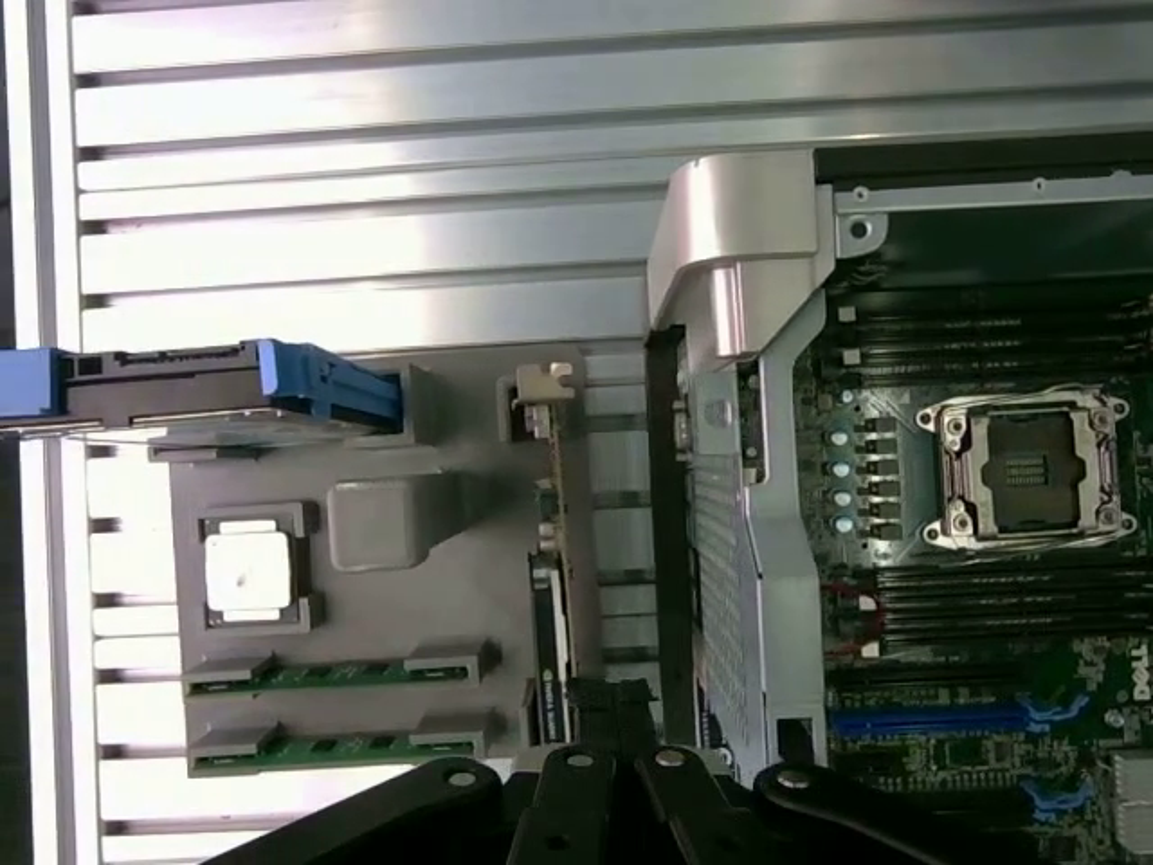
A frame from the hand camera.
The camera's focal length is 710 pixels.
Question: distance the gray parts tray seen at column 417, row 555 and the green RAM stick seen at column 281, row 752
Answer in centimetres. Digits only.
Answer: 19.3

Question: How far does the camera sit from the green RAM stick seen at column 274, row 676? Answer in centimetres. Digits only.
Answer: 34.8

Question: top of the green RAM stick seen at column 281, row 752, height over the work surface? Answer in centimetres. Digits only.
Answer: 2.6

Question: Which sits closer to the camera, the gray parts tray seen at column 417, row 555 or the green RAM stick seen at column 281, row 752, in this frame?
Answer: gray parts tray

